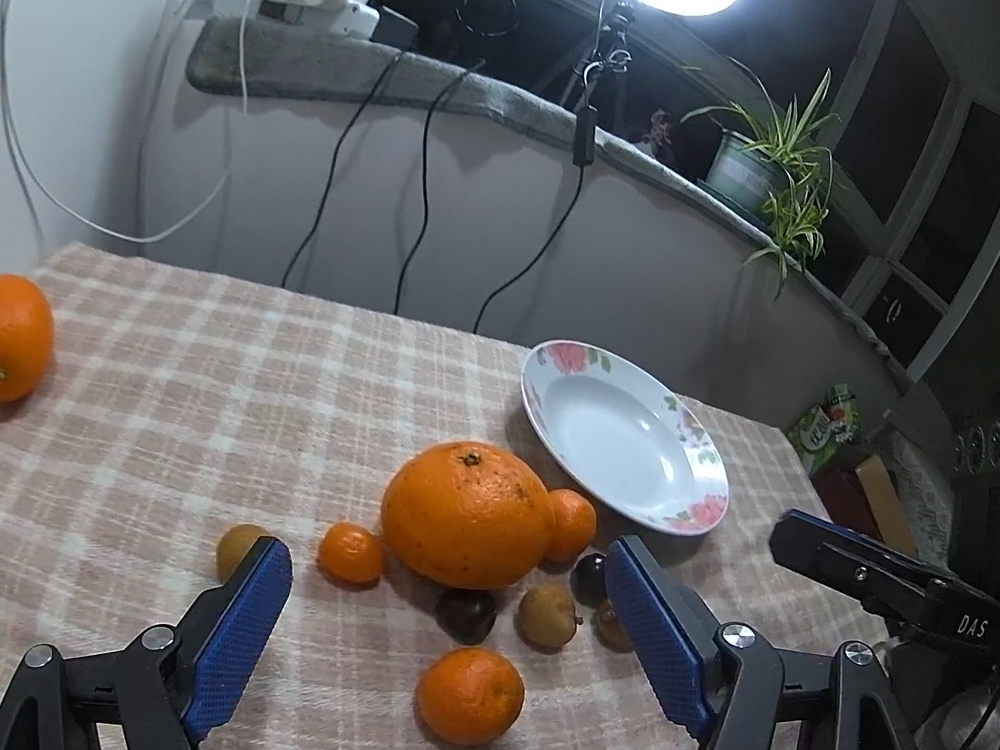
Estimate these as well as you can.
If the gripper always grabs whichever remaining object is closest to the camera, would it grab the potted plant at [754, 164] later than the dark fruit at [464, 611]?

Yes.

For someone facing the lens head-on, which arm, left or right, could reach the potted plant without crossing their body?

Left.

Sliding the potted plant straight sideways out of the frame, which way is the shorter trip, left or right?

Right.

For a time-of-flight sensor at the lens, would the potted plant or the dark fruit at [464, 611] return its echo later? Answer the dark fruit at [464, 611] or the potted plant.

The potted plant.

